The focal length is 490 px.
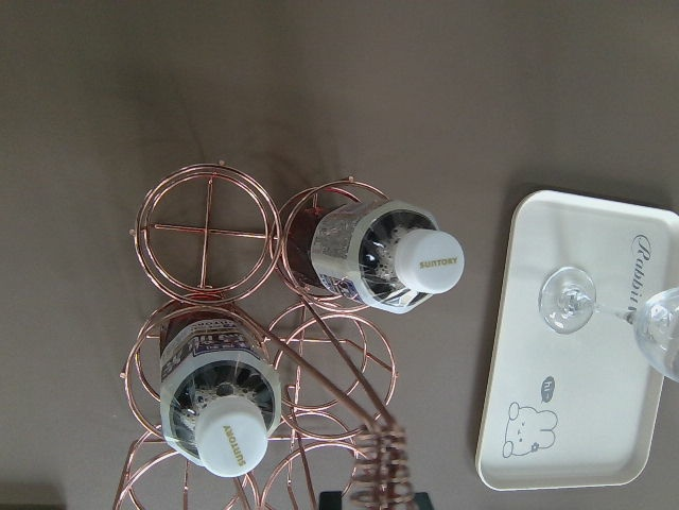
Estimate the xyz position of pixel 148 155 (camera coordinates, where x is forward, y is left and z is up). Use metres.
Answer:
(0.391, 0.152, 0.081)

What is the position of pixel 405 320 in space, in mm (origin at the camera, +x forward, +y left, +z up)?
(467, -62, -59)

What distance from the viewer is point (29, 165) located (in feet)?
1.210

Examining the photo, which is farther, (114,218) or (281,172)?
(281,172)

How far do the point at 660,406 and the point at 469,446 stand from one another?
0.246 metres

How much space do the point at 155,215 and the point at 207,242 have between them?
0.046 meters

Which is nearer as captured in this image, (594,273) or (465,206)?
(465,206)

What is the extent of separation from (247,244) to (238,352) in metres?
0.154

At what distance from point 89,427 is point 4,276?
0.446 ft

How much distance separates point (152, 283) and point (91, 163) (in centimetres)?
10.3

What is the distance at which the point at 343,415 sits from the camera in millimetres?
459

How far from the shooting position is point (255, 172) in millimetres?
415

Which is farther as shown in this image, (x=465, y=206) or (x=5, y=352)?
(x=465, y=206)

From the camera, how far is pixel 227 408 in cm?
22.7

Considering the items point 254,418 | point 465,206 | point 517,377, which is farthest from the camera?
point 517,377

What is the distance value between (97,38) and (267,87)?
0.433 feet

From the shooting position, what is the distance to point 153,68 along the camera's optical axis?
0.385 m

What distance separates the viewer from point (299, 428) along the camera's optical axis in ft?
1.454

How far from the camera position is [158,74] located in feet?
1.269

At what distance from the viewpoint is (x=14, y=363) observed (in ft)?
1.245

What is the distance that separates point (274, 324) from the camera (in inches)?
16.89

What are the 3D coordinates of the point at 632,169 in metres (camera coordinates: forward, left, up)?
(0.520, -0.309, 0.093)

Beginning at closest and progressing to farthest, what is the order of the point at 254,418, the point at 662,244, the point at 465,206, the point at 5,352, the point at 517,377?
1. the point at 254,418
2. the point at 5,352
3. the point at 465,206
4. the point at 517,377
5. the point at 662,244
